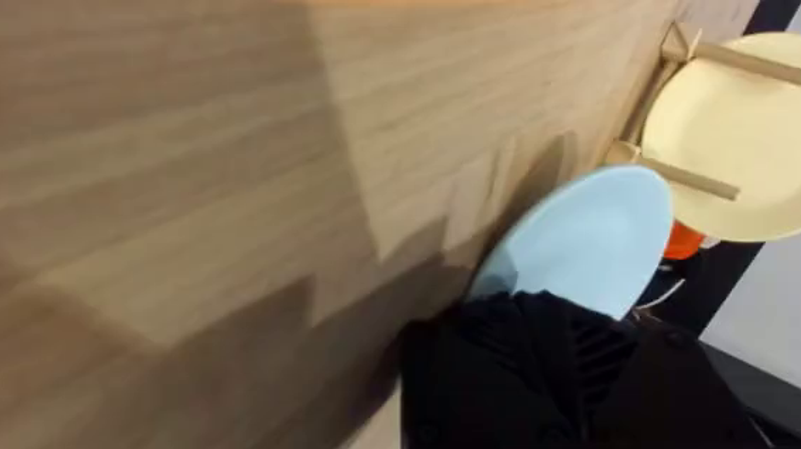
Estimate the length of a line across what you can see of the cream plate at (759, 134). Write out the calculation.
Actual span ≈ 11.1 cm
Edges: (743, 38), (743, 240)
Span in the image = 240 - 38 = 202 px
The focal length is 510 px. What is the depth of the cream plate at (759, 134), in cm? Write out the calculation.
Distance from the camera = focal length * actual span / span in the image = 510 * 11.1 / 202 = 28.0 cm
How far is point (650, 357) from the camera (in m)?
0.150
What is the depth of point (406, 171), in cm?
10.7
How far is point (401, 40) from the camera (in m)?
0.084
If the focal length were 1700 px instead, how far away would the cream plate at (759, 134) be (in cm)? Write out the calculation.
Distance from the camera = focal length * actual span / span in the image = 1700 * 11.1 / 202 = 93.4 cm
